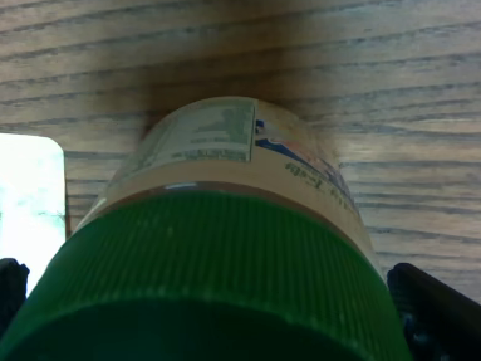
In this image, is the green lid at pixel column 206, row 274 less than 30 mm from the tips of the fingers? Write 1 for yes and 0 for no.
0
